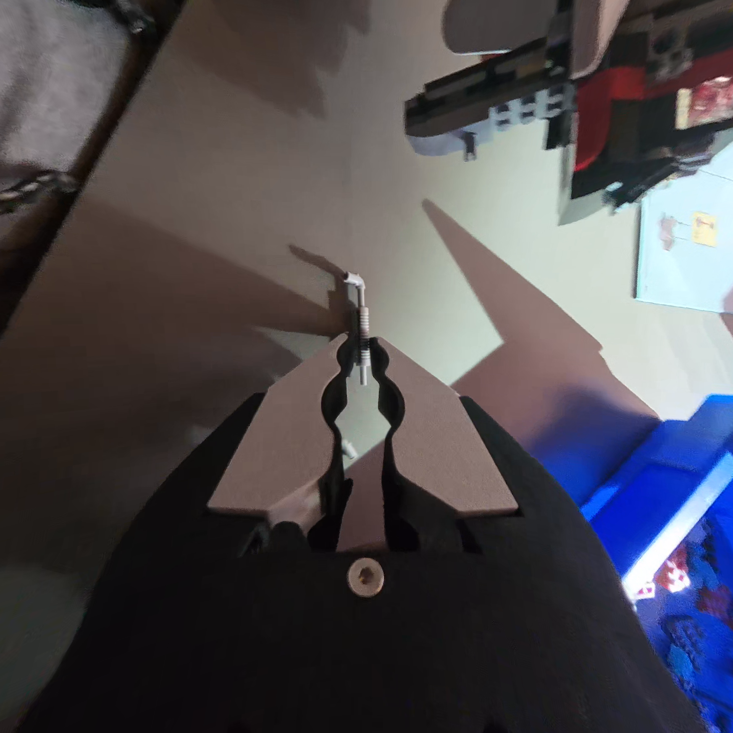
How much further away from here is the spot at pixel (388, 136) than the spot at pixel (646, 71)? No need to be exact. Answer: 8 centimetres farther.
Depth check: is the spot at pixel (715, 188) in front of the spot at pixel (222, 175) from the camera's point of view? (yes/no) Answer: No.
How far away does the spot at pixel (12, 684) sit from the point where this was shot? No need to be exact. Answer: About 12 centimetres from the camera.
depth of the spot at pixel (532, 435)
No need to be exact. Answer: 19 centimetres, roughly.
